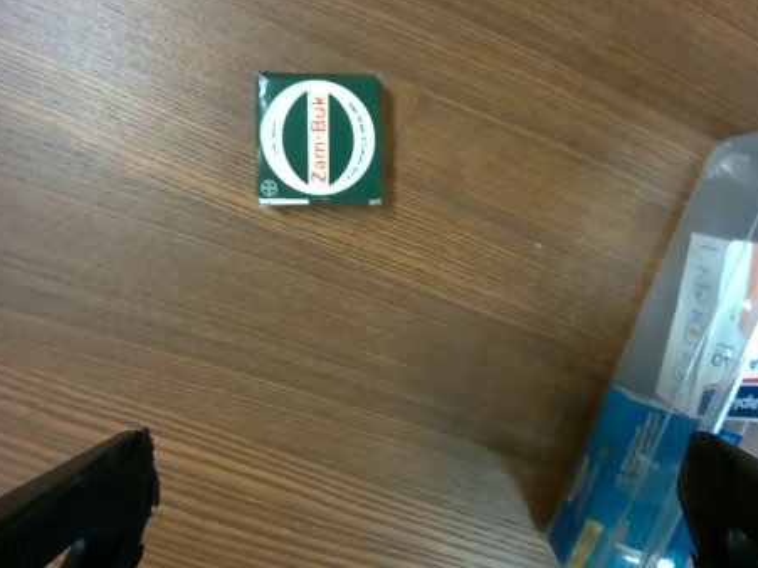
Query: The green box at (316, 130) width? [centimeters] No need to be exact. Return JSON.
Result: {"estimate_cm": 6}
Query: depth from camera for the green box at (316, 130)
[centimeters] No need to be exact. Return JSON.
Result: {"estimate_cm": 28}
